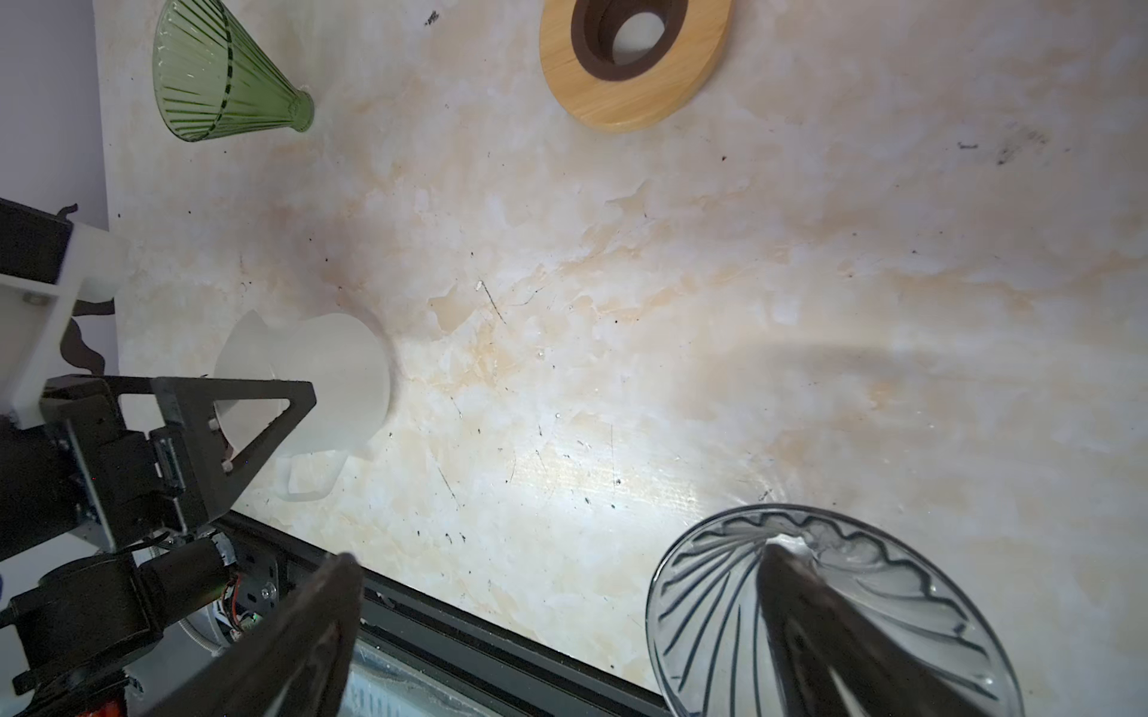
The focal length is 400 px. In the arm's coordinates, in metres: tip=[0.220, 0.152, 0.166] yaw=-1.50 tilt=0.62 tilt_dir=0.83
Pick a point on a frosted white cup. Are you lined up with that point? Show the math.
Frosted white cup: pixel (348, 384)
Going straight down, the gripper lands at: (671, 423)
Gap right in the image ≈ -0.263 m
Gap up in the image ≈ 0.008 m
Image right, in the arm's axes = (cos(yaw), sin(yaw)) = (cos(-1.50), sin(-1.50)) = (0.071, -0.997)
Image up, in the arm's axes = (-sin(yaw), cos(yaw)) = (0.997, 0.071)
Move = gap right × image right + gap up × image up = -0.263 × (0.071, -0.997) + 0.008 × (0.997, 0.071) = (-0.011, 0.263) m
Target = tip + move = (0.220, 0.152) + (-0.011, 0.263) = (0.209, 0.415) m
Distance to move = √((-0.011)² + 0.263²) = 0.263 m
Lined up (within 0.02 m)? 0.263 ≥ 0.02, so no
